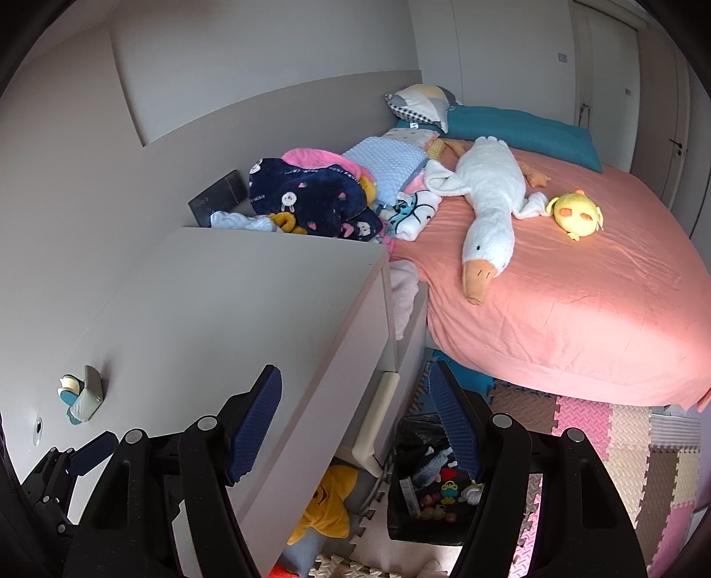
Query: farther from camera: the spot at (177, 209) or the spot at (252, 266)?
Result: spot at (177, 209)
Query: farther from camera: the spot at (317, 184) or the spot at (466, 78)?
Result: spot at (466, 78)
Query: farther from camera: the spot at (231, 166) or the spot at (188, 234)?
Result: spot at (231, 166)
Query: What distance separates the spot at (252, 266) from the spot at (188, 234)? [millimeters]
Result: 259
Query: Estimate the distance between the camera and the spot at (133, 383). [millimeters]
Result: 246
